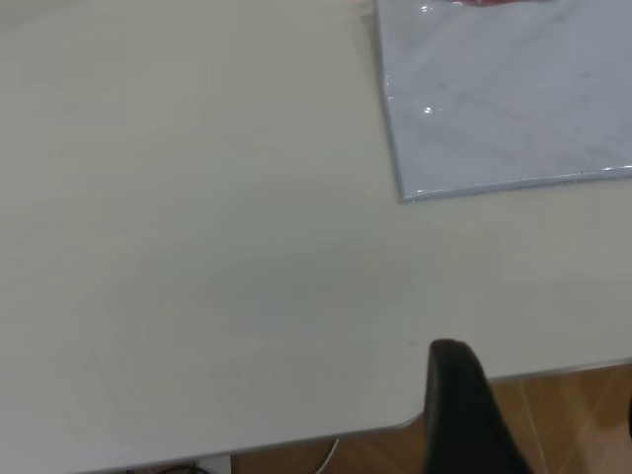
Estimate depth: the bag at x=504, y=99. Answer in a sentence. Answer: Looking through the camera, the bag at x=504, y=99 is about 587 mm away.
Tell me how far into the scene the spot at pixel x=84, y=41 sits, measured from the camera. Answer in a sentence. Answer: The spot at pixel x=84, y=41 has a depth from the camera of 631 mm.
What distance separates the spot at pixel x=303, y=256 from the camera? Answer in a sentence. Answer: The depth of the spot at pixel x=303, y=256 is 522 mm.
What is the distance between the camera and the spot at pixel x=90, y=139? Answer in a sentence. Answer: The camera's distance to the spot at pixel x=90, y=139 comes out to 577 mm.
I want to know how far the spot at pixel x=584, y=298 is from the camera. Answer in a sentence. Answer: The camera's distance to the spot at pixel x=584, y=298 comes out to 502 mm.
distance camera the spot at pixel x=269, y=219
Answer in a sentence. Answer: Looking through the camera, the spot at pixel x=269, y=219 is about 538 mm away.
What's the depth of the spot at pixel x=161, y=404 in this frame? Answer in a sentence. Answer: In this image, the depth of the spot at pixel x=161, y=404 is roughly 470 mm.
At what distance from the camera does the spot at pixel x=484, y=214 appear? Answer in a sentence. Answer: The spot at pixel x=484, y=214 has a depth from the camera of 536 mm.
